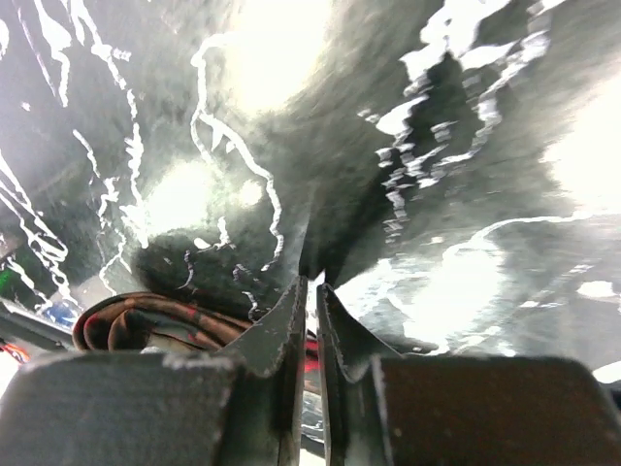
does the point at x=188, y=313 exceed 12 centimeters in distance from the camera yep
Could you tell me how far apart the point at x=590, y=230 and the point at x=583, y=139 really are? approx. 2.7 centimeters
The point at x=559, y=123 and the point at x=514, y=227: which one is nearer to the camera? the point at x=559, y=123
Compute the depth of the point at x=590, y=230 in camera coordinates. approx. 9.5 centimeters
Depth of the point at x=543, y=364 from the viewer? approx. 3.3 centimeters
